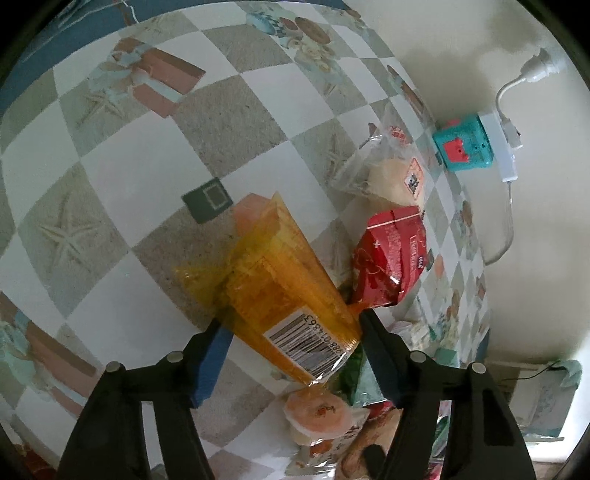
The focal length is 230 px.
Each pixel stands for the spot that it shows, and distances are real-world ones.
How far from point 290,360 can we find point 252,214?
0.276 feet

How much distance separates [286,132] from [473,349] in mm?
604

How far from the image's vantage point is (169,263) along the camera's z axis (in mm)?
107

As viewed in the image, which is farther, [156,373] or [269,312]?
[269,312]

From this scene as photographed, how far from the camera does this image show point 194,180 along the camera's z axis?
0.11m

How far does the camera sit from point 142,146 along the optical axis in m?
0.10

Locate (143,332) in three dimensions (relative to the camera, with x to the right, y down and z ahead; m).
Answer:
(-0.081, 0.042, 0.097)

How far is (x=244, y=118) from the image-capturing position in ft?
0.42

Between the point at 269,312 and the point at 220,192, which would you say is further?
the point at 220,192

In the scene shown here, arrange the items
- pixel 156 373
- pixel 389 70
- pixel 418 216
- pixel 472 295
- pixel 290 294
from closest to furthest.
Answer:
pixel 156 373
pixel 290 294
pixel 418 216
pixel 389 70
pixel 472 295

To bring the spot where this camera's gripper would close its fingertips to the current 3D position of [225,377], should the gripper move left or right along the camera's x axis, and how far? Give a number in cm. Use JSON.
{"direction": "left", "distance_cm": 4.2}

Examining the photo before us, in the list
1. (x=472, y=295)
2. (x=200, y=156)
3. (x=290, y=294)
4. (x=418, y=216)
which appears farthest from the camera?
(x=472, y=295)

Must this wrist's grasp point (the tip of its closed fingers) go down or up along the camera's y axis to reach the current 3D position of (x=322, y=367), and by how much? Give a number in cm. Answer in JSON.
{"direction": "down", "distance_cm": 2.3}

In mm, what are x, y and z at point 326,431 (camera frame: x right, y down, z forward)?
(21, 113, 110)

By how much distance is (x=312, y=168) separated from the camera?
0.505 ft

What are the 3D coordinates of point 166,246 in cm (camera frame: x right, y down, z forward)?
(-6.7, -0.4, 10.6)

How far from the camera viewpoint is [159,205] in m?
0.10

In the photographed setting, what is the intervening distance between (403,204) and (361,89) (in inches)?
5.79

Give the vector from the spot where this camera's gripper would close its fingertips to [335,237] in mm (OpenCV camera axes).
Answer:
(30, -46, 32)

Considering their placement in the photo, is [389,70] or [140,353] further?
[389,70]

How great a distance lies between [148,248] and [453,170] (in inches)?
16.27

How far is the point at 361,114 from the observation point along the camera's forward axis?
7.31 inches

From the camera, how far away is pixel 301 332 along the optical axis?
9.7 centimetres

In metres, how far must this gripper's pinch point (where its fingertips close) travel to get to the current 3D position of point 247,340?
0.04

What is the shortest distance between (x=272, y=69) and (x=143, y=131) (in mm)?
112

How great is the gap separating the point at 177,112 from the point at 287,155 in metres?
0.08

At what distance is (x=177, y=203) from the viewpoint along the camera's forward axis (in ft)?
0.36
